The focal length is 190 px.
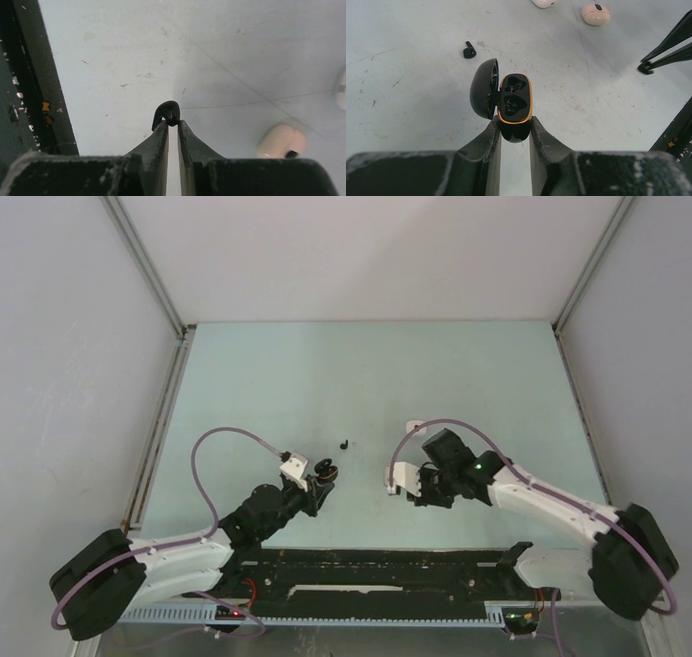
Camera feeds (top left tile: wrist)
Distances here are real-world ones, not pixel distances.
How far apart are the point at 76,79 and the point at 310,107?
9.94 inches

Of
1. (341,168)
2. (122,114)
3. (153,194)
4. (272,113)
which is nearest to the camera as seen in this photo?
(153,194)

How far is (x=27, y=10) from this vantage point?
161mm

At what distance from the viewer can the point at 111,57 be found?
171 millimetres

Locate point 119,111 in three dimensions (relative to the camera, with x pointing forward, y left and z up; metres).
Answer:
(0.190, 0.053, -0.014)

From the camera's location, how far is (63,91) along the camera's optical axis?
6.92 inches

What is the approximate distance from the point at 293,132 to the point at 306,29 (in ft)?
0.351

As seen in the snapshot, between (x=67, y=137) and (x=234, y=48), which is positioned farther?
(x=67, y=137)

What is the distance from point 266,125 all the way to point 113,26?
19.2 cm

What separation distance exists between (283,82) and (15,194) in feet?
0.743

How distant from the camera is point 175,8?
0.164 meters

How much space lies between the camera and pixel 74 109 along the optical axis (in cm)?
18.3

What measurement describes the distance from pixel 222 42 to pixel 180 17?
46mm

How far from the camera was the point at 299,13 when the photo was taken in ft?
0.587

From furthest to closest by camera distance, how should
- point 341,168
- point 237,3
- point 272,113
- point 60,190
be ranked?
point 341,168 > point 272,113 > point 237,3 > point 60,190

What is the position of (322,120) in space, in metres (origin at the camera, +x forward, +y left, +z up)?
(0.228, -0.181, -0.028)

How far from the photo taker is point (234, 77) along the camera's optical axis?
193 mm

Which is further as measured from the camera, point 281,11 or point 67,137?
point 67,137

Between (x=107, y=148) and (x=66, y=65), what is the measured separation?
0.302ft

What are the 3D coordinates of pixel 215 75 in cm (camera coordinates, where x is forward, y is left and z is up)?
(19.0, -4.2, 2.2)

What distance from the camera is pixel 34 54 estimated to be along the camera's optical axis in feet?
0.574

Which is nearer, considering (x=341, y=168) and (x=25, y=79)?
(x=25, y=79)

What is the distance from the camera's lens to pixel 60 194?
3.1 centimetres
